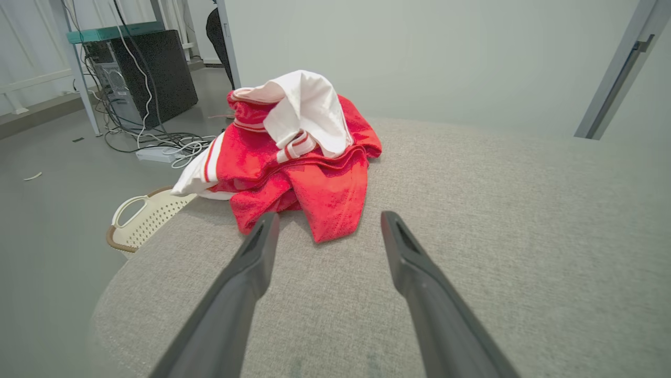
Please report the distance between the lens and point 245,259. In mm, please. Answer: 79 mm
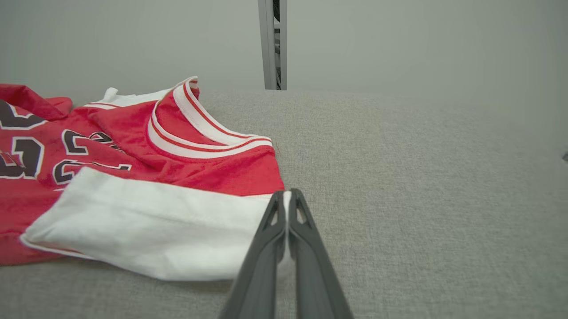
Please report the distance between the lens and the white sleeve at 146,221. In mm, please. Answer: 114 mm
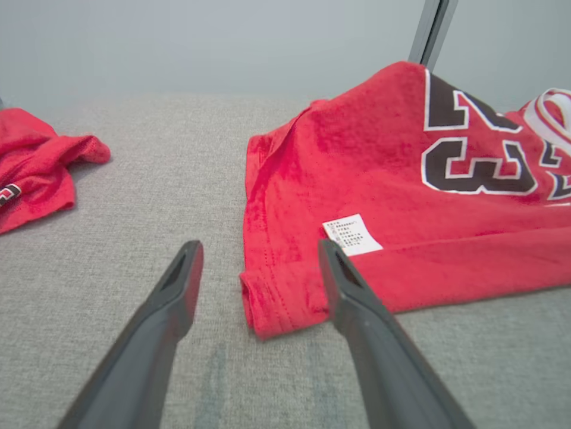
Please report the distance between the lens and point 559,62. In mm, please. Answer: 673 mm
